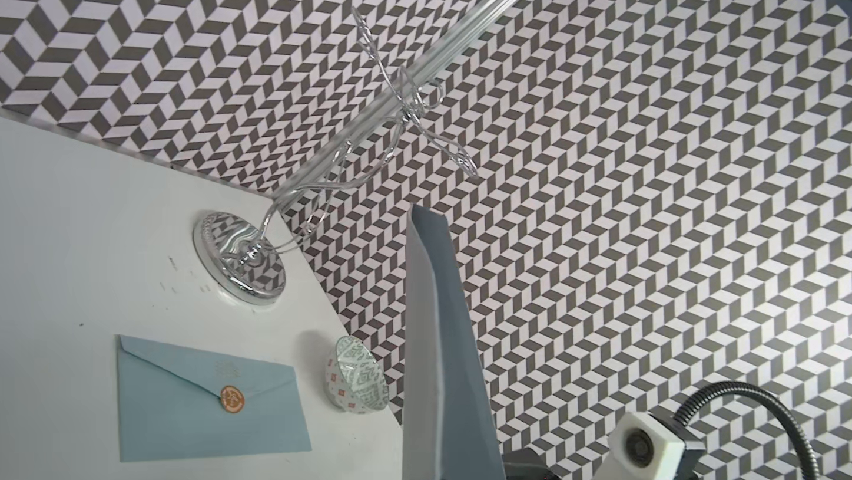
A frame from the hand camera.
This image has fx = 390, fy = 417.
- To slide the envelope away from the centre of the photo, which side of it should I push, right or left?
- Right
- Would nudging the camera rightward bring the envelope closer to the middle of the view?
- No
